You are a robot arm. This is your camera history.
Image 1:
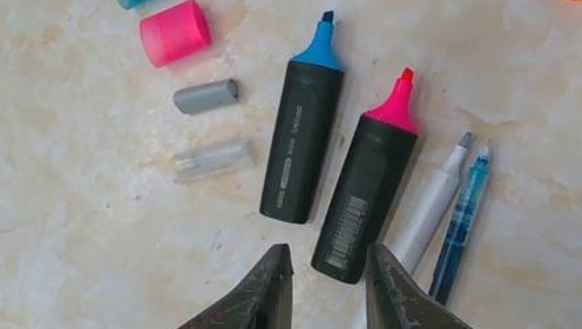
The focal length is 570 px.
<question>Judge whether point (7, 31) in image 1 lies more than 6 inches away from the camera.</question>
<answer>yes</answer>
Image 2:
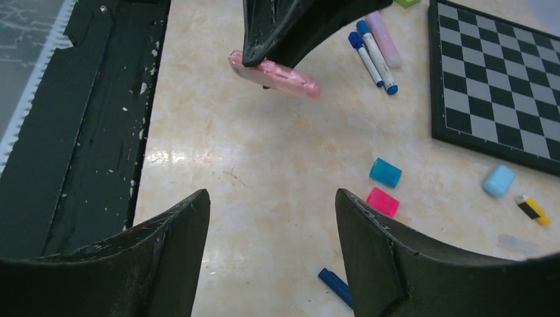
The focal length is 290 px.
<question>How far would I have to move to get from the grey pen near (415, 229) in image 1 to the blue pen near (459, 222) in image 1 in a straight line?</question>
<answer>Measured point to point, the grey pen near (415, 229) in image 1 and the blue pen near (459, 222) in image 1 are 0.8 inches apart.</answer>
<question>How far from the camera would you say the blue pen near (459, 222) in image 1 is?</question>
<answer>Along the camera's viewing axis, the blue pen near (459, 222) in image 1 is 9.5 inches out.</answer>
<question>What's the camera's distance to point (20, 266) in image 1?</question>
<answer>Along the camera's viewing axis, point (20, 266) in image 1 is 13.0 inches out.</answer>
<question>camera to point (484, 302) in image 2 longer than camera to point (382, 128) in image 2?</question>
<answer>no</answer>
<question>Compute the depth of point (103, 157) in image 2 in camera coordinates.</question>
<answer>The distance from the camera to point (103, 157) in image 2 comes out to 11.4 inches.</answer>
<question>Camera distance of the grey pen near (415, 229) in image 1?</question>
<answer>The camera depth at the grey pen near (415, 229) in image 1 is 9.7 inches.</answer>
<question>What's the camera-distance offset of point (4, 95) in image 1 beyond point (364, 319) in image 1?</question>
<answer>Depth-wise, point (4, 95) in image 1 exceeds point (364, 319) in image 1 by 3.6 inches.</answer>
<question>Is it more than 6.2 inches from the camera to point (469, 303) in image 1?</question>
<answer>yes</answer>
